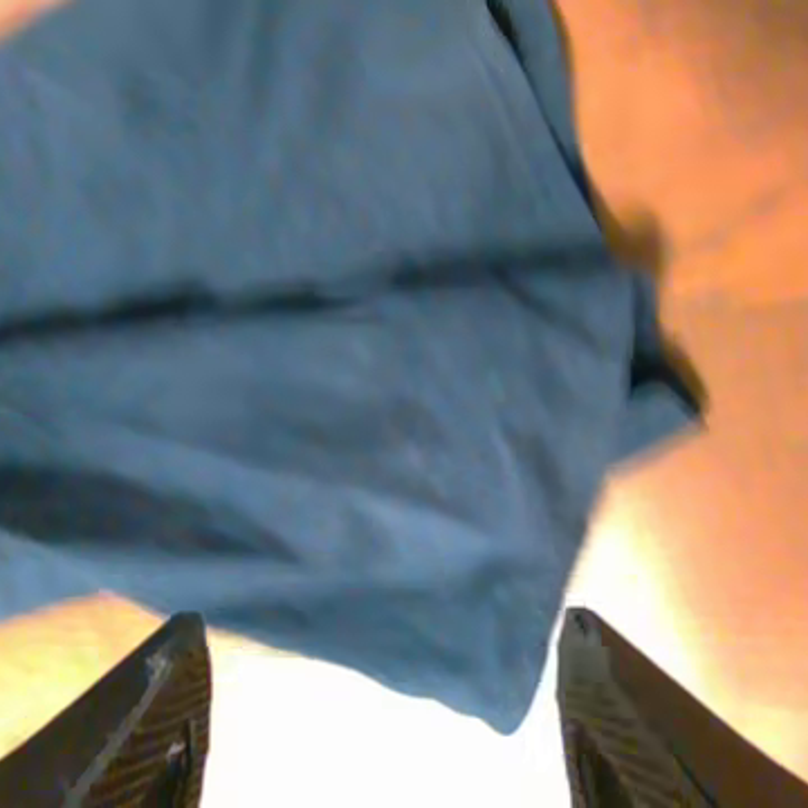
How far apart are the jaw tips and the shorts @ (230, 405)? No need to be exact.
0.27m
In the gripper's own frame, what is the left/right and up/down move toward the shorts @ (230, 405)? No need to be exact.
left 0.07m, down 0.08m
